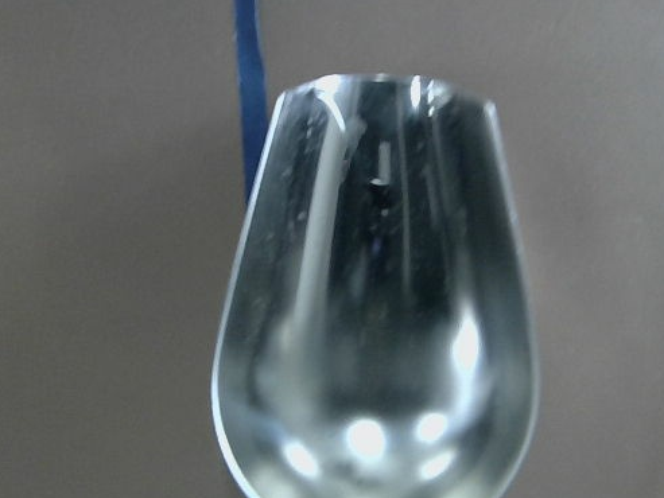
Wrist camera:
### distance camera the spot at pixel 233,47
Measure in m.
0.221 m

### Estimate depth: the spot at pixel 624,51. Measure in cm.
21.7 cm

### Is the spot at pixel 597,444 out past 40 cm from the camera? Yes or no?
No

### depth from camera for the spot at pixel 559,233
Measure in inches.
8.8 in

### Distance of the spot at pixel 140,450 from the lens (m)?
0.237 m

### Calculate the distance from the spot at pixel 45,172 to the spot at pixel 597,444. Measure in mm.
226 mm

